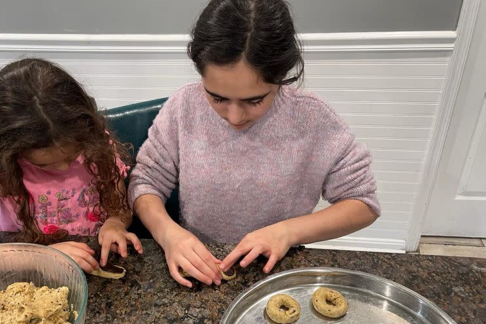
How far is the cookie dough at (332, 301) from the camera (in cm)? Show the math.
Edge pixels: (311, 302), (348, 302)
True span ≈ 6.8 cm
Span in the image = 348 - 311 = 37 px
Focal length ≈ 380 px
Distance from the camera = focal length · true span / span in the image = 380 · 6.8 / 37 = 69.8 cm
